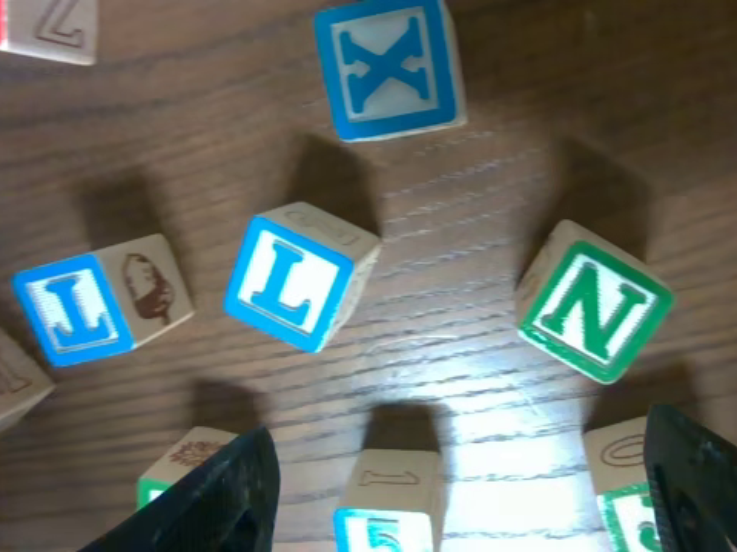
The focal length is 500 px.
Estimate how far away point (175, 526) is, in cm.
6.3
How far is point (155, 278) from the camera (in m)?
0.157
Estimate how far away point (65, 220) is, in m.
0.169
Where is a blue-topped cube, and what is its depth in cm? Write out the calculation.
Location: (386, 40)
Opposite edges: (325, 78), (456, 55)
Size in the image = sqrt((456 - 325)**2 + (78 - 55)**2) = 133 px
True size ~ 3.2 cm
Distance from the camera = focal length * true size / size in the image = 500 * 3.2 / 133 = 12.0 cm
